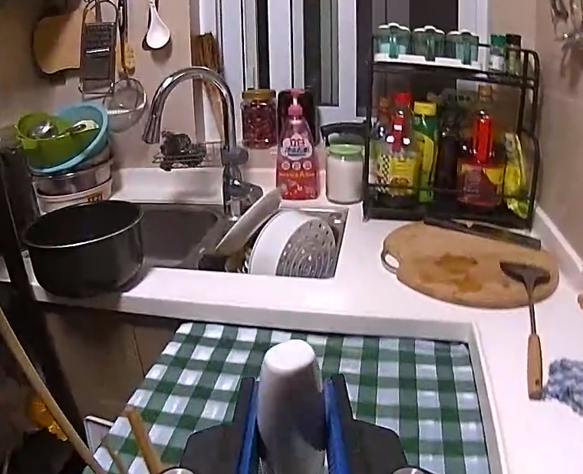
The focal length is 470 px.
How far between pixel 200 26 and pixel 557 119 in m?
0.941

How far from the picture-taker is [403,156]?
3.370ft

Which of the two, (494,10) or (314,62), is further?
(314,62)

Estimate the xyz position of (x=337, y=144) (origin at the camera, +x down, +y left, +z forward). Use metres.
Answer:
(-0.237, -0.118, 1.187)

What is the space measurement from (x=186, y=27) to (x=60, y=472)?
3.735 ft

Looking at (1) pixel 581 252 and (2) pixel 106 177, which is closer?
(1) pixel 581 252

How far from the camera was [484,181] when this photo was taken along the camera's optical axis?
100.0 centimetres

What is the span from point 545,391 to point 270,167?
2.972ft

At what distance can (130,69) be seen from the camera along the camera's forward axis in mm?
1216

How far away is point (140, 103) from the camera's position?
124.8 centimetres

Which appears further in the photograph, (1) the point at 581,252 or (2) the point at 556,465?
(1) the point at 581,252

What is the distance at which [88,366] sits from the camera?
0.895 m

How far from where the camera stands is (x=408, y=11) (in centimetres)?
112.6

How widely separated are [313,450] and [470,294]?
0.695 m

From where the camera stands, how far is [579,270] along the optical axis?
736mm

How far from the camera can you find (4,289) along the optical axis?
2.628 ft

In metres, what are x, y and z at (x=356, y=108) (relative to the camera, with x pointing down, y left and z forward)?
(-0.353, -0.176, 1.249)

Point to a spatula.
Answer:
(529, 282)

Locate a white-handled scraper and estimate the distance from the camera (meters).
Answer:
[292,427], 0.099 meters

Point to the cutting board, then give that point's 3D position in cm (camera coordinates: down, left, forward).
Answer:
(446, 266), at (5.0, -27.9, 81.8)
